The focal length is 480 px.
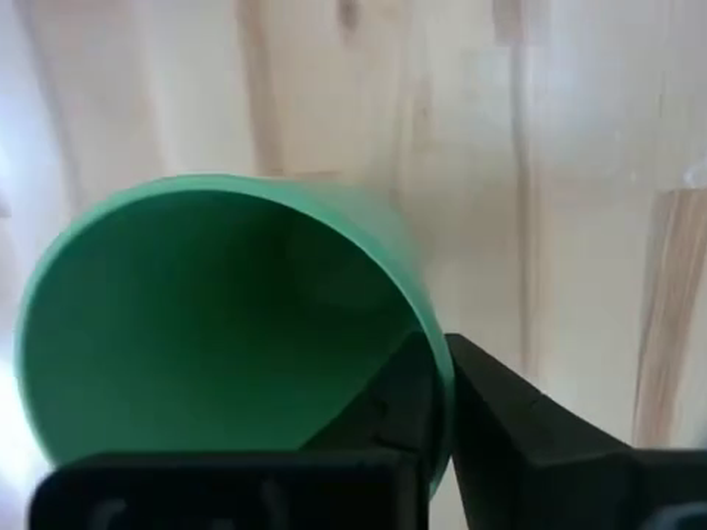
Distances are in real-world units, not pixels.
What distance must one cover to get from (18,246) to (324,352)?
0.184 m

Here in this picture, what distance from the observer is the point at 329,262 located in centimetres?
20.8

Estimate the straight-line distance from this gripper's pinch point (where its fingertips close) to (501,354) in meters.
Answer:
0.138

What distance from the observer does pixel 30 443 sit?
11.51 inches

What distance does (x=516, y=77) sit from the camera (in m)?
0.200

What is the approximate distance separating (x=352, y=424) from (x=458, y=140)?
0.566 ft

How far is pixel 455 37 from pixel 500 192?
69mm

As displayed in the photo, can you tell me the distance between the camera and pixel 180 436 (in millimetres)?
125

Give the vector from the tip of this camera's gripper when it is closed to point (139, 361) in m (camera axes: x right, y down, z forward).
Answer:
(-0.074, 0.005, 0.019)

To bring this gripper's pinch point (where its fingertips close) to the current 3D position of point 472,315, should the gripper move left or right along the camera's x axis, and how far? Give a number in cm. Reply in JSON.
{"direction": "right", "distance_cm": 3.9}

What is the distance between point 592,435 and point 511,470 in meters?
0.012

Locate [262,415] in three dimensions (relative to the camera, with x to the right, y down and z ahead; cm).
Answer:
(-2.7, 4.5, 14.5)

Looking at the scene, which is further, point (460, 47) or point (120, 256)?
point (460, 47)

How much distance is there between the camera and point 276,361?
0.558ft

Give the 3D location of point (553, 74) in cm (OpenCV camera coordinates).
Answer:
(8.5, -8.2, 19.8)

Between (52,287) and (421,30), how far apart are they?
0.562 ft

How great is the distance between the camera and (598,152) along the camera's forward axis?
0.202 meters

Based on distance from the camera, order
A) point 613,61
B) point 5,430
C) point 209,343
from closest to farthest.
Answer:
point 209,343, point 613,61, point 5,430

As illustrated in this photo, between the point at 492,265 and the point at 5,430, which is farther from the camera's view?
the point at 5,430

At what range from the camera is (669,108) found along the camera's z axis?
0.634ft

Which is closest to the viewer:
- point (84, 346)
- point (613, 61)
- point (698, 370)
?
point (84, 346)

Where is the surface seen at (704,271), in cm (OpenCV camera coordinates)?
(16.3, 0.3, 20.7)

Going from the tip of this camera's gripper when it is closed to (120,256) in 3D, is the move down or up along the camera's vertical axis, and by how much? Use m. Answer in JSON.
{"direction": "up", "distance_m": 0.022}

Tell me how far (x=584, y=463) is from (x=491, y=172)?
0.610ft

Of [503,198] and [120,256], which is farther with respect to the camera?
[503,198]

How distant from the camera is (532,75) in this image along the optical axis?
199mm

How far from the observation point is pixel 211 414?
13.6 cm
